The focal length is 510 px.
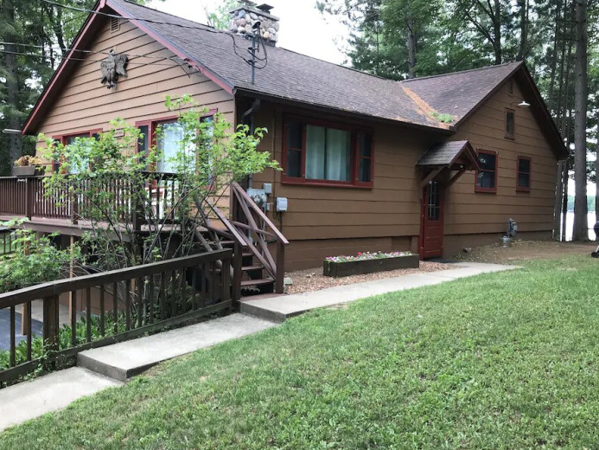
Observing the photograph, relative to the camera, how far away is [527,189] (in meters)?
15.9

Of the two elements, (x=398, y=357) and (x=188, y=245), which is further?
(x=188, y=245)

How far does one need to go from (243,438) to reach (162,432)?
0.58m

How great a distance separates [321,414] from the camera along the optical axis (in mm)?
3284

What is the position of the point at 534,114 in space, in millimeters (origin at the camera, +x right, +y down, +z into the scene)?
(7303, -3428, 15990)

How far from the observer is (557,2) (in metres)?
21.7

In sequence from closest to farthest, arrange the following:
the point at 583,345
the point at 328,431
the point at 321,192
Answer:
the point at 328,431
the point at 583,345
the point at 321,192

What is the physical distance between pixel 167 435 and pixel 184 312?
3.20m

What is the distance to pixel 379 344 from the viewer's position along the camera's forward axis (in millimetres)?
4478

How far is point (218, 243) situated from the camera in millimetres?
7178

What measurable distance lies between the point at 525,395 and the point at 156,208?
16.5 feet

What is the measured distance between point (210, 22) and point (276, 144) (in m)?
26.7

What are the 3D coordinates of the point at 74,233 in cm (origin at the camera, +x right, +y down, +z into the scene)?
(-381, 14, 846)

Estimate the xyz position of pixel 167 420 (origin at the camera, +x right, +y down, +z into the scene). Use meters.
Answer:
(-0.91, 1.34, 3.46)

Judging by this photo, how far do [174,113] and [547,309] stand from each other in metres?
7.41

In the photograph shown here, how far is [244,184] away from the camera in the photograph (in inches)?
336

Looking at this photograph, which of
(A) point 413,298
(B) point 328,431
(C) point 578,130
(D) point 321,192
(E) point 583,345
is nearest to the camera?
(B) point 328,431

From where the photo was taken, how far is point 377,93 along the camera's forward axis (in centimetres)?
1276

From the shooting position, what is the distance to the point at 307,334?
5.13m

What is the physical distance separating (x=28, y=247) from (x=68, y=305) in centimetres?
434

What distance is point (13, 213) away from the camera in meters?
10.3

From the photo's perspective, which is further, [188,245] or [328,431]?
[188,245]

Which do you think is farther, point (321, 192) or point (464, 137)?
point (464, 137)
